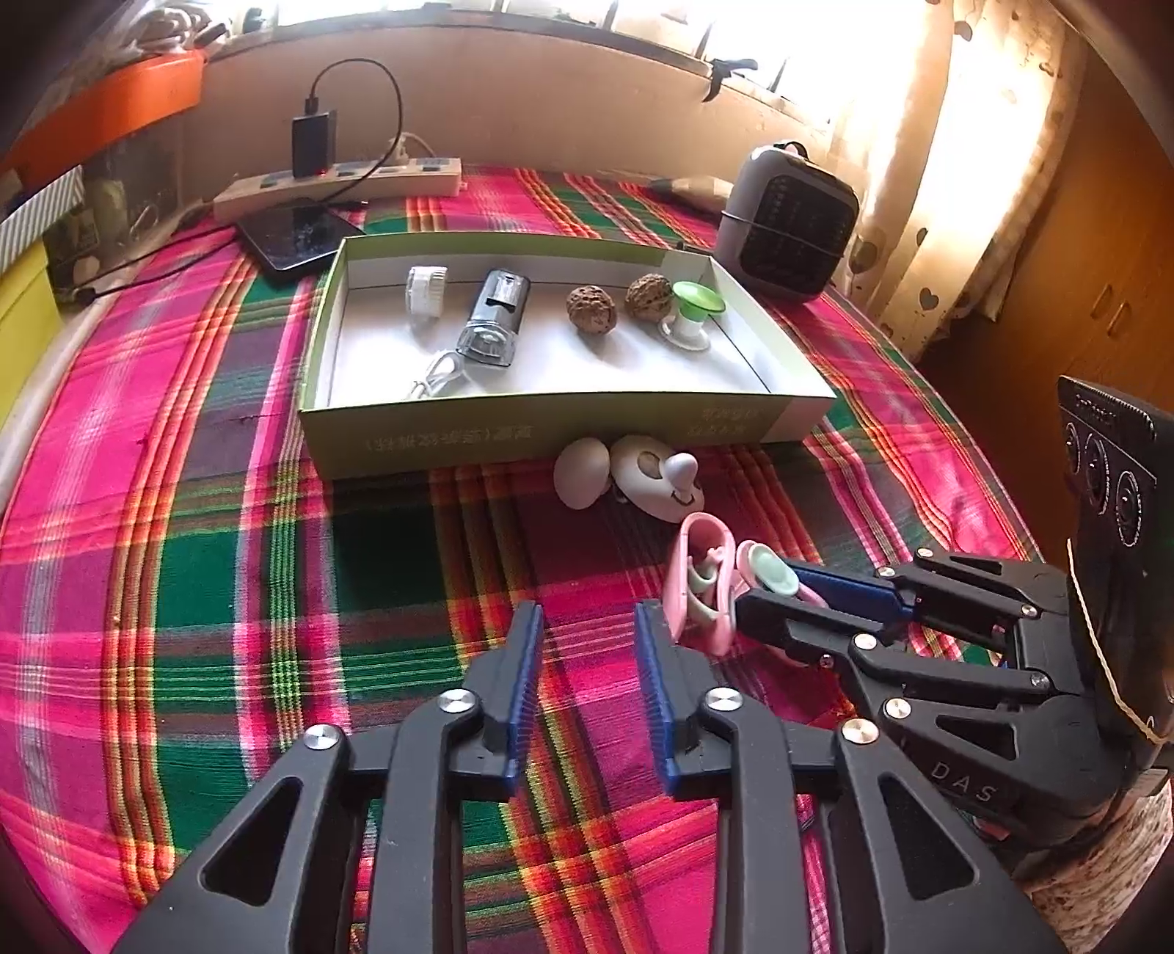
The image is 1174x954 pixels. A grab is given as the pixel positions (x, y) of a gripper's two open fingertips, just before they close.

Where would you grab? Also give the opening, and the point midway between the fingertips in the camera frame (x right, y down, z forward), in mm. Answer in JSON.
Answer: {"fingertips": [[389, 307], [463, 314]], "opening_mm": 41, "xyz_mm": [-84, -98, 212]}

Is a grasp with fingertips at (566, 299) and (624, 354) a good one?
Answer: Yes

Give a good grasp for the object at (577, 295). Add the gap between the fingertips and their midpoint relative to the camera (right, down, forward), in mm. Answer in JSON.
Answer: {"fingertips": [[544, 314], [630, 338]], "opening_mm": 49, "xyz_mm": [0, -95, 236]}

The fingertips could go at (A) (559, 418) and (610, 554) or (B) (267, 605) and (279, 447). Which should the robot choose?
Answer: A

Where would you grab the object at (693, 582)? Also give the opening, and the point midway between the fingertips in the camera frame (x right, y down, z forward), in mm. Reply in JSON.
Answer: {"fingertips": [[280, 385], [376, 373]], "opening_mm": 45, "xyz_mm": [-112, -52, 166]}

